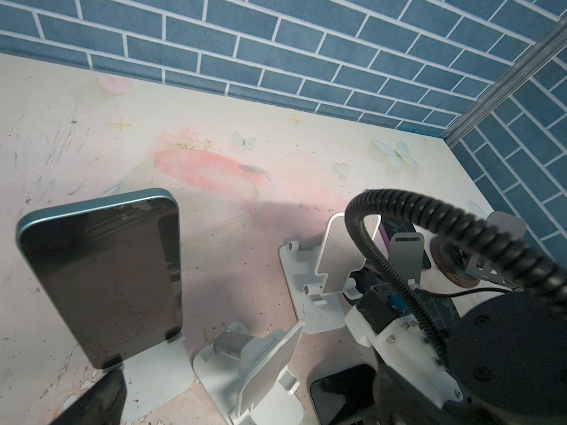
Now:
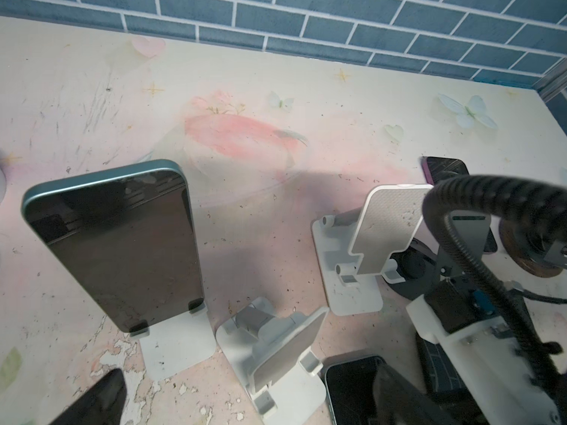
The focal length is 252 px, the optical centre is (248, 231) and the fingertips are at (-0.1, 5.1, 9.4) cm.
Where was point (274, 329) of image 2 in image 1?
[257, 348]
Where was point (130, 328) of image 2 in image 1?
[102, 364]
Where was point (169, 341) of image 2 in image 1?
[143, 376]
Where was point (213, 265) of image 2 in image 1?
[188, 293]
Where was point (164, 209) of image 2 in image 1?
[142, 237]
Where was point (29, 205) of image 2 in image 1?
[24, 232]
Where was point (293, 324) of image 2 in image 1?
[274, 340]
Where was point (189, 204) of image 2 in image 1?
[178, 229]
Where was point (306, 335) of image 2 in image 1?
[287, 350]
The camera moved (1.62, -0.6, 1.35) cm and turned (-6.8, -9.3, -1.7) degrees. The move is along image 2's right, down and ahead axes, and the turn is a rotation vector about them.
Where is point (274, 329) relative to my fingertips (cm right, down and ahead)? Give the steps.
In image 1: (257, 348)
Lens distortion: small
Without the rotation = (257, 348) rotated by (6.8, 9.3, 1.7) degrees = (294, 316)
Disparity in x = 294 − 274 = 20 px
Pixels from centre = 294 − 248 = 46 px
Depth = (focal length × move right − pixels from centre × move ahead) / disparity = (252 × 1.62 − 46 × 1.35) / 20 = (408.24 − 62.1) / 20 = 346.14 / 20 = 17.3 cm
Right of the camera ≈ 1.8 cm
Down from the camera ≈ 6.3 cm
Offset = (right, down, depth) − fingertips = (1.8, 6.3, 17.3) − (-0.1, 5.1, 9.4) = (1.9, 1.2, 7.9) cm
Between the fingers? no
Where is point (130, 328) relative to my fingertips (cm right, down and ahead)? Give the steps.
In image 1: (102, 364)
Lens distortion: small
Without the rotation = (102, 364) rotated by (6.8, 9.3, 1.7) degrees = (155, 317)
Disparity in x = 155 − 130 = 25 px
Pixels from centre = 155 − 248 = -93 px
Depth = (focal length × move right − pixels from centre × move ahead) / disparity = (252 × 1.62 − (-93) × 1.35) / 25 = (408.24 − (-125.55)) / 25 = 533.79 / 25 = 21.4 cm
Right of the camera ≈ -9.9 cm
Down from the camera ≈ 7.6 cm
Offset = (right, down, depth) − fingertips = (-9.9, 7.6, 21.4) − (-0.1, 5.1, 9.4) = (-9.8, 2.5, 12.0) cm
Between the fingers? no
